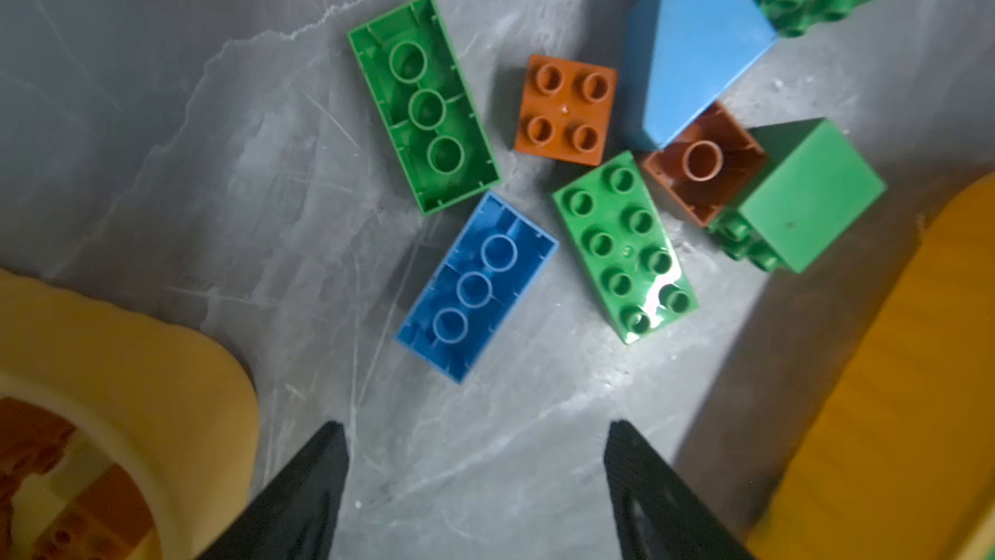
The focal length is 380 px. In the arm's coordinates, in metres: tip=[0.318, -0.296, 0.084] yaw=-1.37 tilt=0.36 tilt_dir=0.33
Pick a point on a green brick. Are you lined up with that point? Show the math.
Green brick: pixel (402, 46)
Spot straight below the gripper: (485, 357)
Offset right in the picture ≈ -0.029 m
Offset up in the picture ≈ 0.105 m
Picture right, in the arm's axes = (cos(yaw), sin(yaw)) = (cos(-1.37), sin(-1.37)) = (0.199, -0.980)
Picture up, in the arm's axes = (-sin(yaw), cos(yaw)) = (0.980, 0.199)
Move = offset right · picture right + offset up · picture up = -0.029 · (0.199, -0.980) + 0.105 · (0.980, 0.199) = (0.097, 0.049) m
New position = tip + move = (0.318, -0.296) + (0.097, 0.049) = (0.415, -0.247) m
Distance to move = √(0.097² + 0.049²) = 0.109 m
Lined up (within 0.02 m)? 0.109 ≥ 0.02, so no
